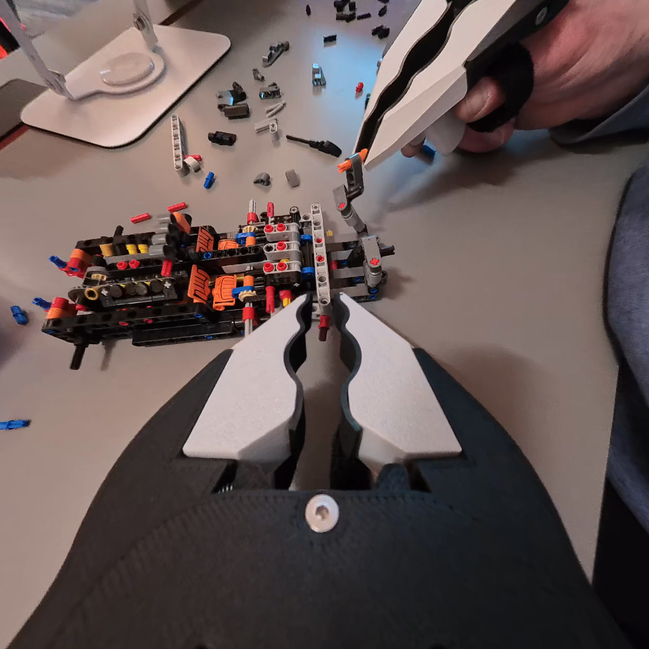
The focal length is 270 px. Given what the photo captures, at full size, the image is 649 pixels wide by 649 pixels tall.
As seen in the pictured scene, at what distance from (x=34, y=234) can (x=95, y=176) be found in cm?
7.7

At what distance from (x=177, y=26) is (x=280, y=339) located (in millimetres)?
540

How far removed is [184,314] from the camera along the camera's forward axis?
0.167 m

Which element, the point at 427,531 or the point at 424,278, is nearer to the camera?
the point at 427,531

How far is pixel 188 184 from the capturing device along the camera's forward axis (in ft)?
0.828

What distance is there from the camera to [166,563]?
43mm

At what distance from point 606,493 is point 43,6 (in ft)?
14.353

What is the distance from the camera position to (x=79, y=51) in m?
0.368

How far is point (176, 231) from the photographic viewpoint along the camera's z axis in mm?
169

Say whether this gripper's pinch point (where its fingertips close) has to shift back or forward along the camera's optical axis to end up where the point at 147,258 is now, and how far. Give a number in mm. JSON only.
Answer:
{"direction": "forward", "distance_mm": 26}

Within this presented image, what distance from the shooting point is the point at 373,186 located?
23.6cm

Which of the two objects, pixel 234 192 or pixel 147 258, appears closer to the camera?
pixel 147 258

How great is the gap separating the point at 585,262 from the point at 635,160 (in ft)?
0.407

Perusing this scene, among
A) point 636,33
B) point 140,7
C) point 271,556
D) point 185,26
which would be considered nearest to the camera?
point 271,556

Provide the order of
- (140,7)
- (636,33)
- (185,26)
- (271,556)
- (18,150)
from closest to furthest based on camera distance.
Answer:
1. (271,556)
2. (636,33)
3. (18,150)
4. (140,7)
5. (185,26)

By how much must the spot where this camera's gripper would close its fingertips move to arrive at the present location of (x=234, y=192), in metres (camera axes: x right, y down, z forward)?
(-0.081, -0.103, 0.093)

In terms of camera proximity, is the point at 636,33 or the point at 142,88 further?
the point at 142,88

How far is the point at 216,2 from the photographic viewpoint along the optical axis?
1.313 feet

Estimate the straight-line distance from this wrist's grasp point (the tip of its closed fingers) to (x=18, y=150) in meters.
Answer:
0.391

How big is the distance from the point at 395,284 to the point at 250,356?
136mm

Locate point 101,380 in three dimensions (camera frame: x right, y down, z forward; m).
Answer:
(-0.149, 0.038, 0.183)

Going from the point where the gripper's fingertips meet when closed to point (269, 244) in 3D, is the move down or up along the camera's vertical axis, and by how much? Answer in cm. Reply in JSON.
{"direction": "up", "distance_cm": 3.4}

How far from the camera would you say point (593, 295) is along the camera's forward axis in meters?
0.184

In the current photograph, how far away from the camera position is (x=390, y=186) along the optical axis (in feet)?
0.773

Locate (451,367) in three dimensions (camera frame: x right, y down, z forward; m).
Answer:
(0.080, 0.027, 0.172)

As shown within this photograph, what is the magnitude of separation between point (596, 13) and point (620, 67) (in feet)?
0.142

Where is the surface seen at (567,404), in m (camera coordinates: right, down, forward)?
(0.141, 0.047, 0.159)
